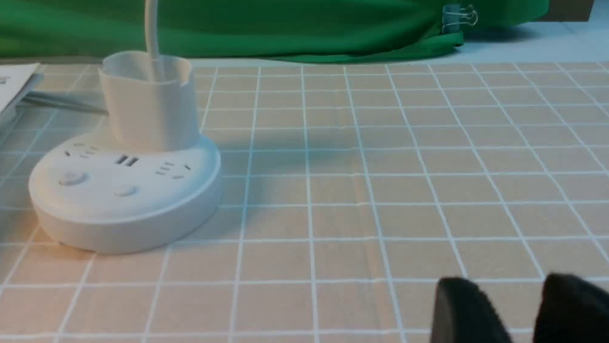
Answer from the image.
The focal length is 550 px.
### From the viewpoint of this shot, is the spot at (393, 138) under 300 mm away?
no

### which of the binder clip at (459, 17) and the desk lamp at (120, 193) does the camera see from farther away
Farther: the binder clip

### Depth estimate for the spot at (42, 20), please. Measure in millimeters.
That's 613 mm.

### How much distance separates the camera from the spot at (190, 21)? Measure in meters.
It's about 0.626 m away.

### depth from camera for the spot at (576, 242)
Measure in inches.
The spot at (576, 242) sits about 15.0 in away.

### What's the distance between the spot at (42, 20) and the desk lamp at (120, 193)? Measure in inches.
Estimated: 14.0 in.

